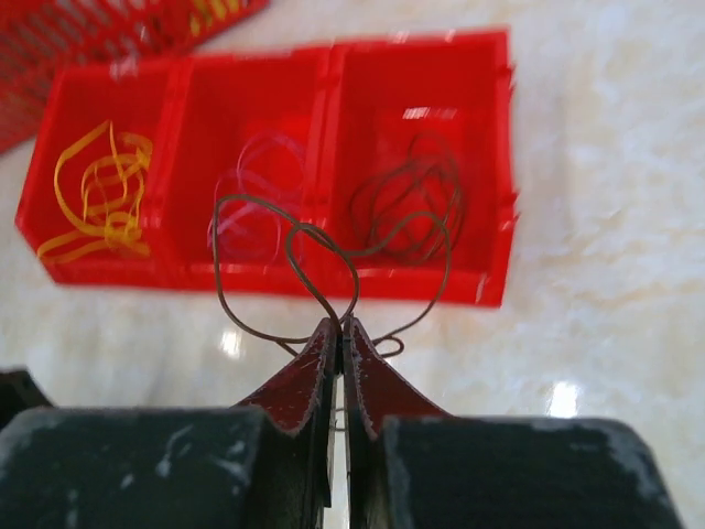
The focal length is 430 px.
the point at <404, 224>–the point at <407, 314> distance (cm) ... 7
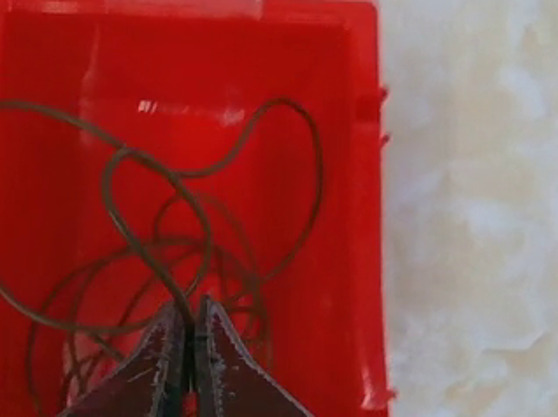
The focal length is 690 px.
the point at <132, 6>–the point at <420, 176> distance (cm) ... 14
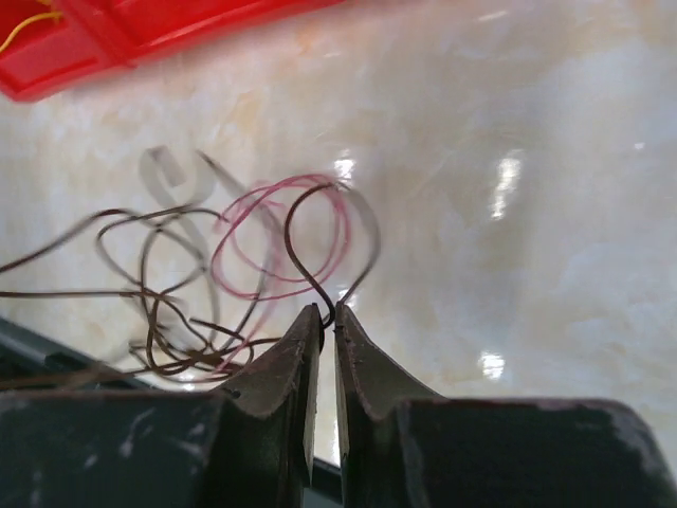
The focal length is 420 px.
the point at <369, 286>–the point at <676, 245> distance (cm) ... 11
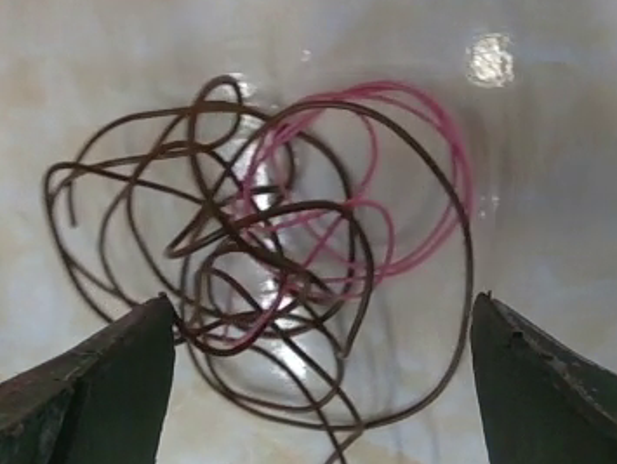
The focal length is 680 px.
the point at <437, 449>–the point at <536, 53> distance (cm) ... 11
